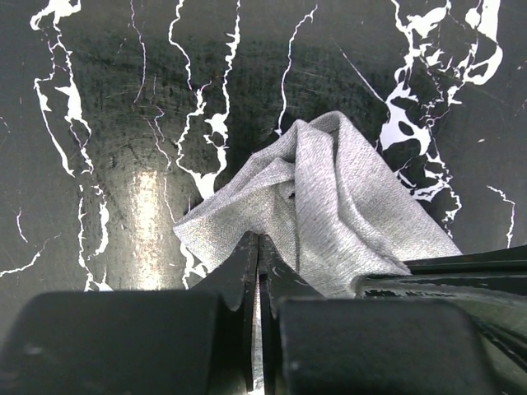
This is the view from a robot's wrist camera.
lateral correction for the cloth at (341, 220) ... Right.
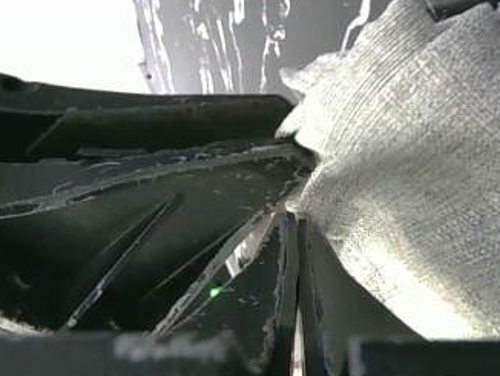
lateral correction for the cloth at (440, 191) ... Right.
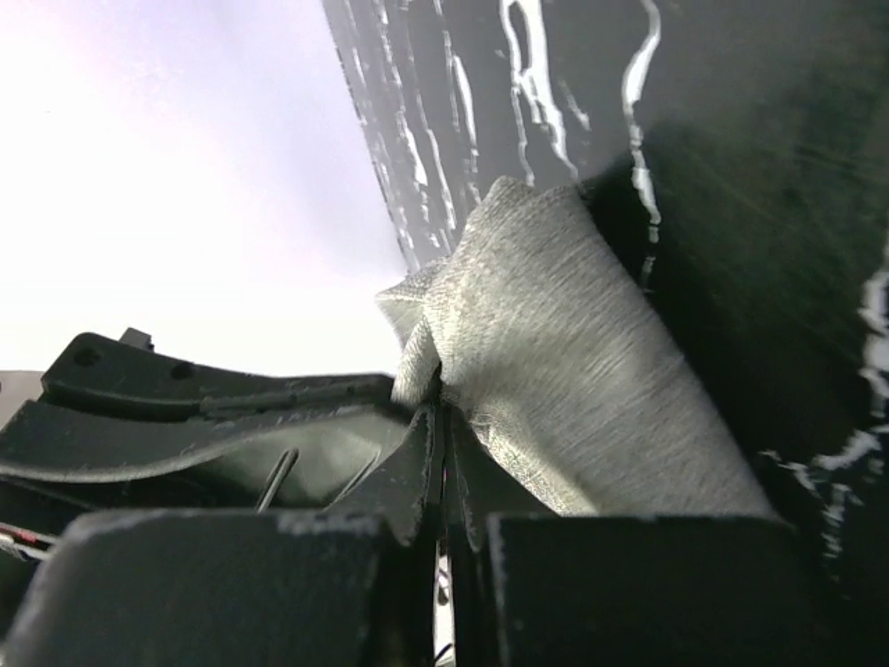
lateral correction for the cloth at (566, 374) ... Right.
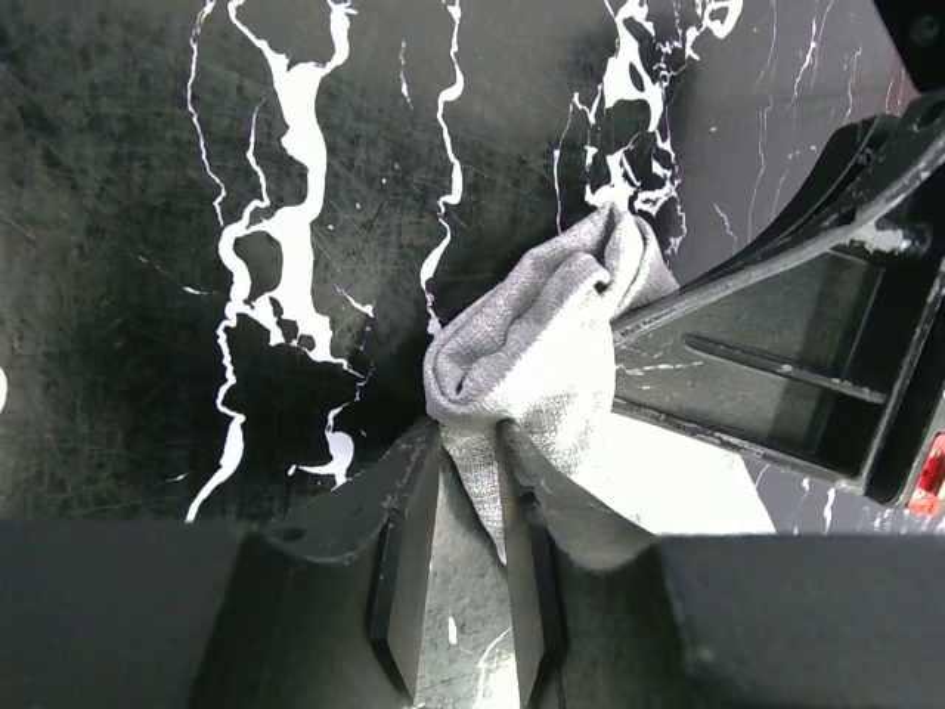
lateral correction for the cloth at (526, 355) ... Right.
